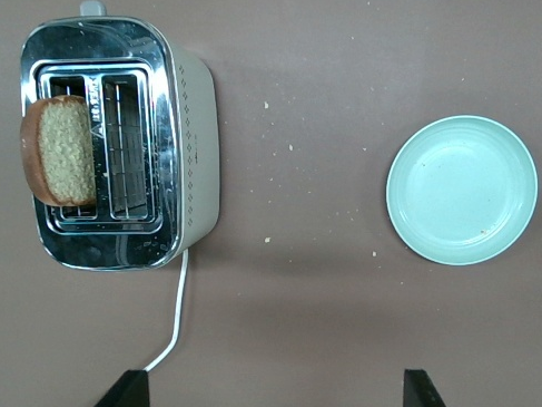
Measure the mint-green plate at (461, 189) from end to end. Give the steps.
Actual size ≈ 19.7 cm
Endpoints: (393, 224), (529, 156)
Size in the image = √((529 − 393)² + (224 − 156)²) = 152 px
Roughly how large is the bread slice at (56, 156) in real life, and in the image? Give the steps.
Actual size ≈ 9.8 cm
Endpoints: (52, 99), (61, 205)
Size in the image = √((61 − 52)² + (205 − 99)²) = 106 px
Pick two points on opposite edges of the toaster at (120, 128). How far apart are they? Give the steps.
Actual size ≈ 24.1 cm
Endpoints: (111, 17), (132, 269)
Size in the image = √((132 − 111)² + (269 − 17)²) = 253 px
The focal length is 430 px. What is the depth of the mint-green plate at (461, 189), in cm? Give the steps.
Depth = focal length × actual size ÷ size in the image = 430 × 19.7 ÷ 152 = 55.7 cm
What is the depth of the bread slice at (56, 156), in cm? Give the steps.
Depth = focal length × actual size ÷ size in the image = 430 × 9.8 ÷ 106 = 39.8 cm
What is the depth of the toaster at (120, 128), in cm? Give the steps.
Depth = focal length × actual size ÷ size in the image = 430 × 24.1 ÷ 253 = 41.0 cm
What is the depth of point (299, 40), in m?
0.566
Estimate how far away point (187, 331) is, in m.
0.635
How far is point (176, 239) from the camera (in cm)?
43.3
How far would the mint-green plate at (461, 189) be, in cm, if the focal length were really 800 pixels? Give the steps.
Depth = focal length × actual size ÷ size in the image = 800 × 19.7 ÷ 152 = 103.7 cm
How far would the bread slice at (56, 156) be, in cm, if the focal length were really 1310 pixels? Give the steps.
Depth = focal length × actual size ÷ size in the image = 1310 × 9.8 ÷ 106 = 121.1 cm
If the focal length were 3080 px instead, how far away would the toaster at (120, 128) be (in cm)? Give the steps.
Depth = focal length × actual size ÷ size in the image = 3080 × 24.1 ÷ 253 = 293.4 cm
